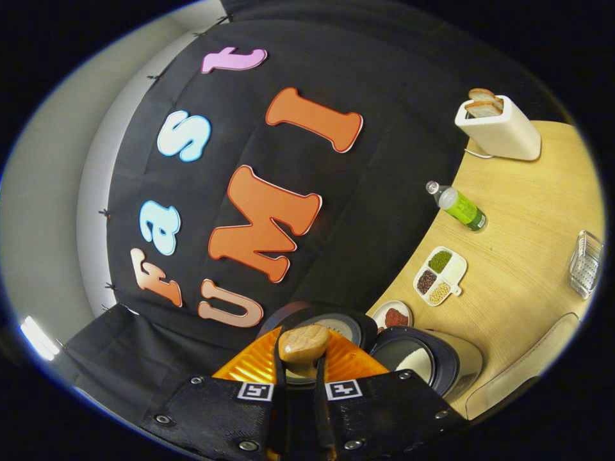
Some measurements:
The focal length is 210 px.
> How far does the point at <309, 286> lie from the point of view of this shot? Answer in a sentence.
The camera sees the point at <309, 286> at a depth of 75.0 cm.
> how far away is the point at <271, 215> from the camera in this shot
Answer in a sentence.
The distance between the lens and the point at <271, 215> is 65.4 cm.
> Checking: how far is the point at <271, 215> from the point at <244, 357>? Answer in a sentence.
In the real scene, the point at <271, 215> and the point at <244, 357> are separated by 58.6 cm, point to point.
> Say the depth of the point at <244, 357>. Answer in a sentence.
Along the camera's viewing axis, the point at <244, 357> is 9.1 cm out.
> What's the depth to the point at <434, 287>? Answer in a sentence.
From where the picture was taken, the point at <434, 287> is about 47.2 cm away.
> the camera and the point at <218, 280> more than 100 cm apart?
No.
